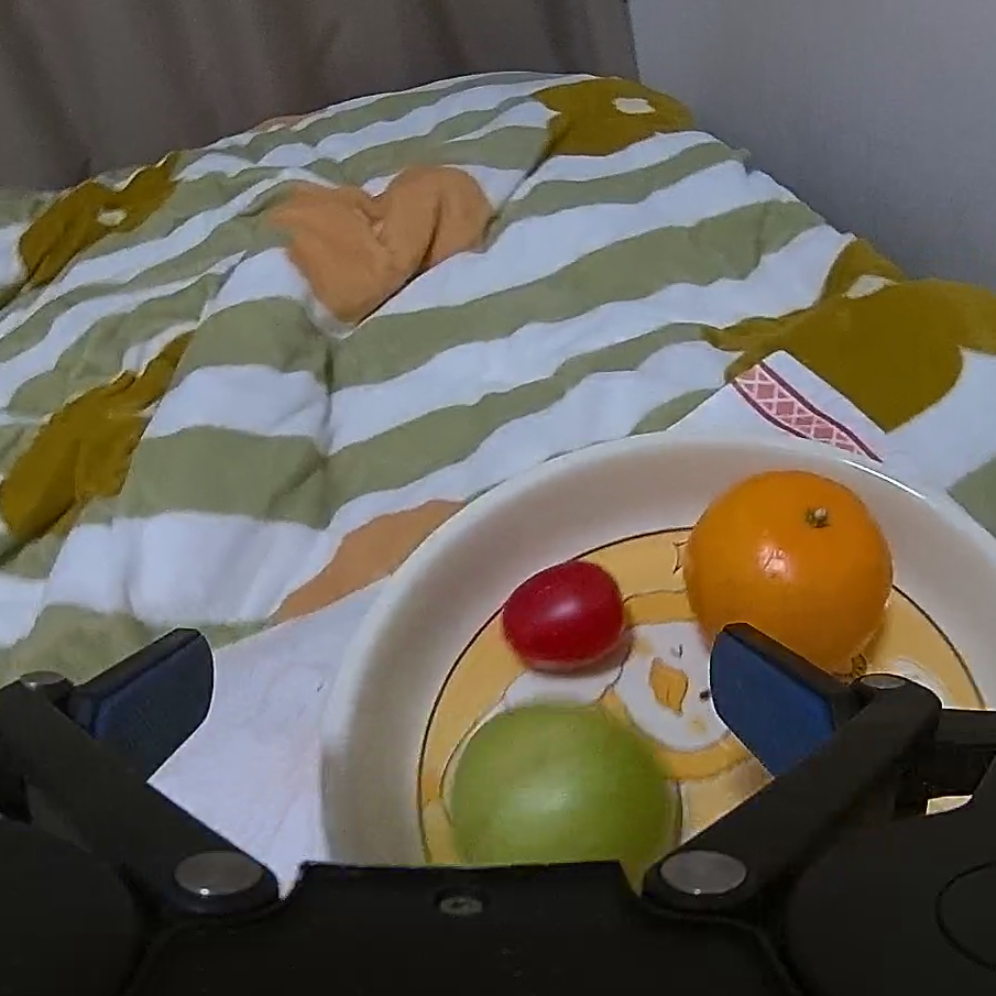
Input: Measuring horizontal pixel position from the image's left edge, is the big orange at pixel (788, 555) nearer to that edge than the small red tomato at pixel (561, 619)?
Output: No.
Input: Reading the picture like a line of English text, which of the big orange at pixel (788, 555) or the small red tomato at pixel (561, 619) would you reach last?
Output: The big orange.
